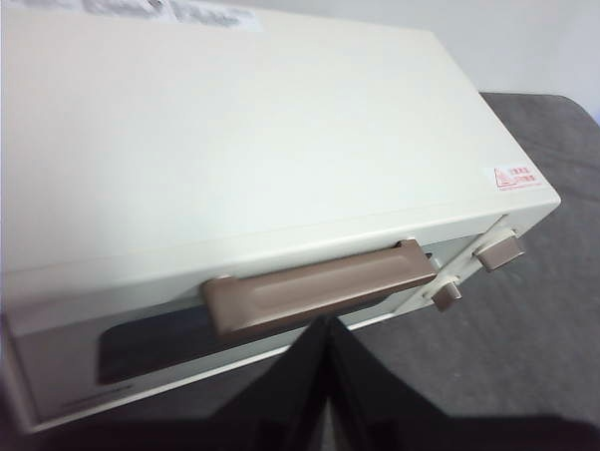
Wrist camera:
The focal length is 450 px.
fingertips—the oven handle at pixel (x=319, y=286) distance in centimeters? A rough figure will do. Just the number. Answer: 11
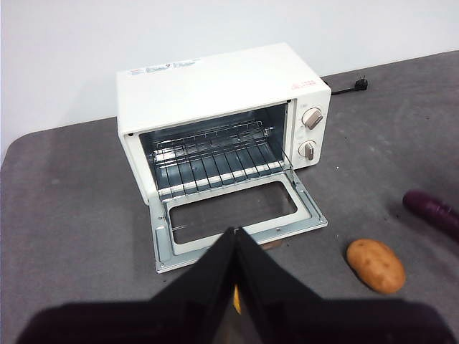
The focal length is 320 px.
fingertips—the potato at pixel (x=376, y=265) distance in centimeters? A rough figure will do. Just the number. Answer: 42
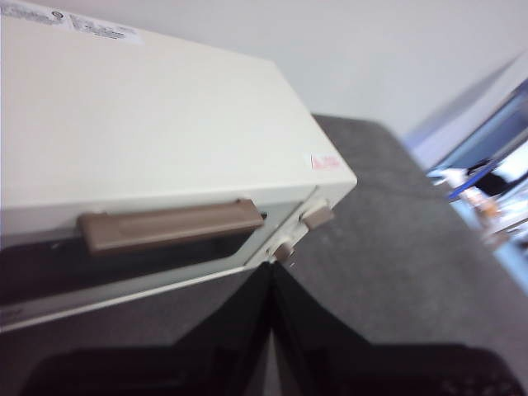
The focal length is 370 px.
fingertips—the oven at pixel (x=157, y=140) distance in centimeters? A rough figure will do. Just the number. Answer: 20
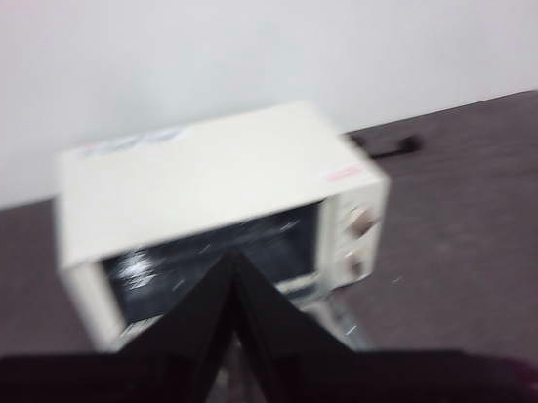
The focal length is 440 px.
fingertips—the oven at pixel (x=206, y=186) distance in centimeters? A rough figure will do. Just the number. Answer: 39
